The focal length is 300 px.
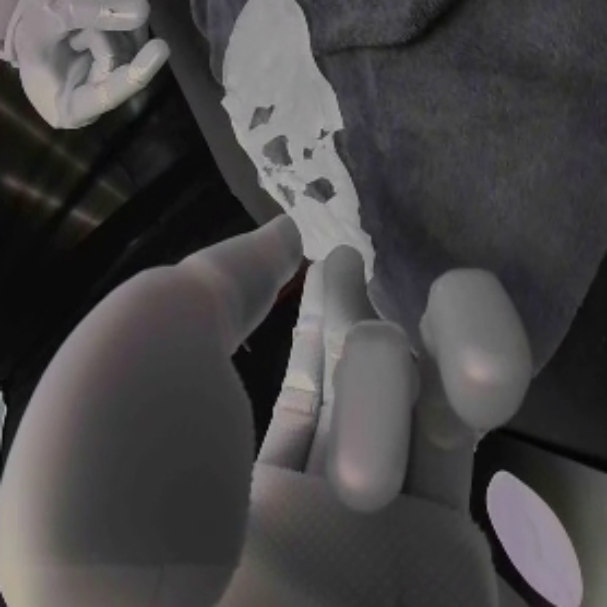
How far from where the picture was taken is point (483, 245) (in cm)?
10.6

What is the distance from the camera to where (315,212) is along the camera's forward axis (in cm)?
25.4

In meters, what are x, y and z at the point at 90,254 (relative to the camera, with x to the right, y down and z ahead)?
(-0.893, -0.185, 1.032)

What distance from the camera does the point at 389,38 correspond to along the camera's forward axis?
8.6 centimetres

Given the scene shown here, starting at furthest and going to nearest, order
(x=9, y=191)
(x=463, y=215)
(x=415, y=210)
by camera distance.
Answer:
(x=9, y=191) → (x=415, y=210) → (x=463, y=215)

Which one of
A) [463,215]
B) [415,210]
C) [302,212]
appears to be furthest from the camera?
[302,212]

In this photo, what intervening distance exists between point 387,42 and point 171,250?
3.721ft

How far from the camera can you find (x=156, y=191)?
3.475 ft

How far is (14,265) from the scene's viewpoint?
81.7cm

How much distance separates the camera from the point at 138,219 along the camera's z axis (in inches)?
42.60

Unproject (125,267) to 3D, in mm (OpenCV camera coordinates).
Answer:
(-737, -132, 1082)

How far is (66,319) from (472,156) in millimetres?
1549

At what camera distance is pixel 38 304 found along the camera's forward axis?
979 millimetres

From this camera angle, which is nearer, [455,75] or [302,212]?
[455,75]

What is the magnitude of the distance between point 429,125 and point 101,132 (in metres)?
1.112

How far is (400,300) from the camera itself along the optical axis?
7.61 inches

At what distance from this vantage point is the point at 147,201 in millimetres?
1065

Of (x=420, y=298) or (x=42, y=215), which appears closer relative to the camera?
(x=420, y=298)

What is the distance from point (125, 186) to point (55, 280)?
48.1 cm

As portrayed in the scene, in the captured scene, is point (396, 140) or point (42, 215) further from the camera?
point (42, 215)

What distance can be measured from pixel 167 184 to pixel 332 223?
106.4 cm

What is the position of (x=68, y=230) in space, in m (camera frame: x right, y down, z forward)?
(-0.918, -0.256, 0.917)

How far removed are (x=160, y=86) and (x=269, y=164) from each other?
880mm
